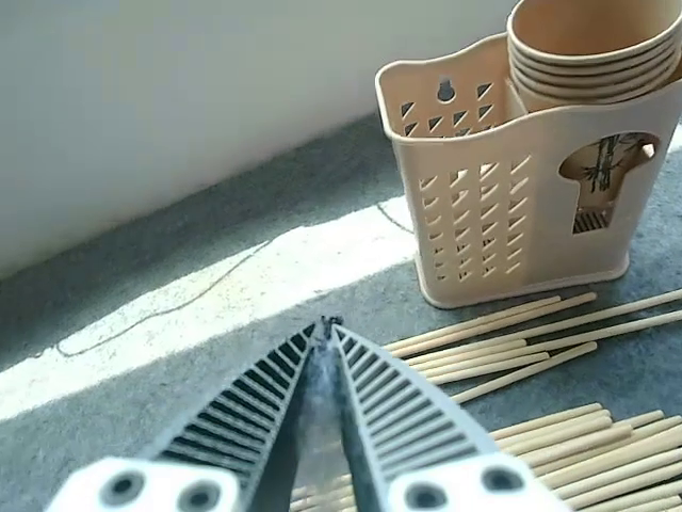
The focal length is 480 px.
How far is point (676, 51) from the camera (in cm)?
20.5
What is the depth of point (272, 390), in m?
0.104
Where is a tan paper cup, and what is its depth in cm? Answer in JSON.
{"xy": [577, 32], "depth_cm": 25.4}
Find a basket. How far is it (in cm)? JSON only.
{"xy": [503, 229], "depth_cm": 28.8}
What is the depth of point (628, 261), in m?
0.330
